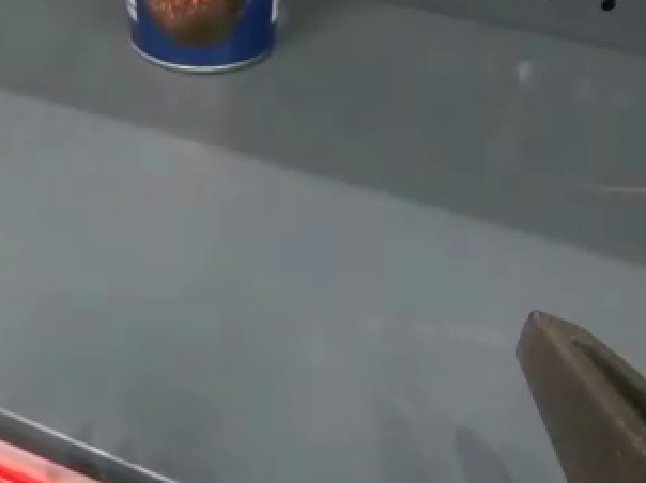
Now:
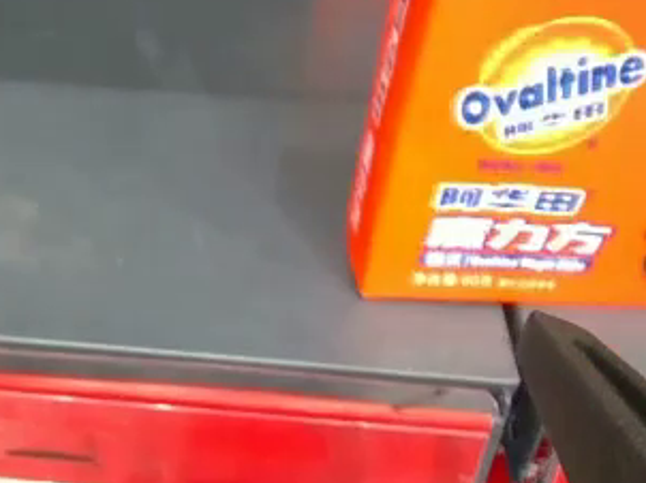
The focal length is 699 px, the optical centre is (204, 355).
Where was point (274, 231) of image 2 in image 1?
out of view
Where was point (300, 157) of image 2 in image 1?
out of view
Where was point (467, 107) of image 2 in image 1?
out of view
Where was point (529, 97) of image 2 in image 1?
out of view
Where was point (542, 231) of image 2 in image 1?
out of view
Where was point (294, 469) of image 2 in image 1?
out of view
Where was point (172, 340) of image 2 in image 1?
out of view
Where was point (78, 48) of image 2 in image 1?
out of view
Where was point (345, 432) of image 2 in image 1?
out of view
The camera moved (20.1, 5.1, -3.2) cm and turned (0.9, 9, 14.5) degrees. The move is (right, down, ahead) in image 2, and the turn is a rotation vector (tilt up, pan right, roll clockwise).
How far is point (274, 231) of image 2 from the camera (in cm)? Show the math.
In image 1: out of view, so can't triangulate
Depth by eye ~ 23.2 cm
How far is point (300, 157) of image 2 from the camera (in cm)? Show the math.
In image 1: out of view, so can't triangulate
Depth by eye ~ 25.6 cm
